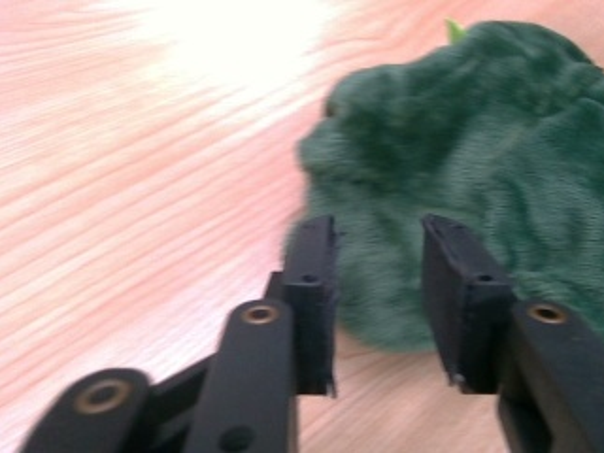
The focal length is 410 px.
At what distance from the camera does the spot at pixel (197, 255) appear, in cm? 17.2 cm.
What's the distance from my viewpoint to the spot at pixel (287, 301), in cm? 7.3 cm.
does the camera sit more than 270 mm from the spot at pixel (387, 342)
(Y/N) N.
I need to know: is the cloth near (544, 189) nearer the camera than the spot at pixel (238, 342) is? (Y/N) N.
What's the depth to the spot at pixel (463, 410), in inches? 5.8 in.
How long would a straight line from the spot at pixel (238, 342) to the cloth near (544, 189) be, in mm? 135 mm.
